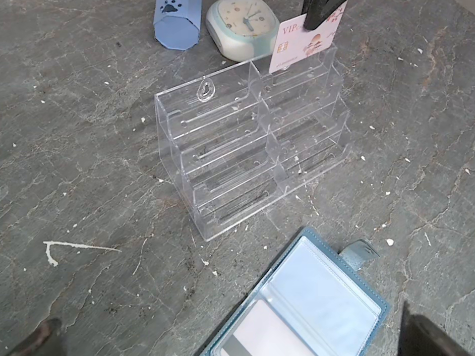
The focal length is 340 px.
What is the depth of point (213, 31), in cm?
45.8
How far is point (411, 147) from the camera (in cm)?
43.3
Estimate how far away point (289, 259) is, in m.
0.327
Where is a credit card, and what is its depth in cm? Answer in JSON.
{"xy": [302, 43], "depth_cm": 32.7}
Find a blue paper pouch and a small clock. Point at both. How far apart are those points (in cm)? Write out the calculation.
Blue paper pouch: at (176, 11), depth ≈ 41.1 cm
Small clock: at (243, 28), depth ≈ 46.2 cm
Offset across the image ≈ 8.2 cm
Depth offset = 46.2 - 41.1 = 5.1 cm
Total distance = √(offset across the image² + depth offset²) = √(8.2² + 5.1²) = 9.7 cm
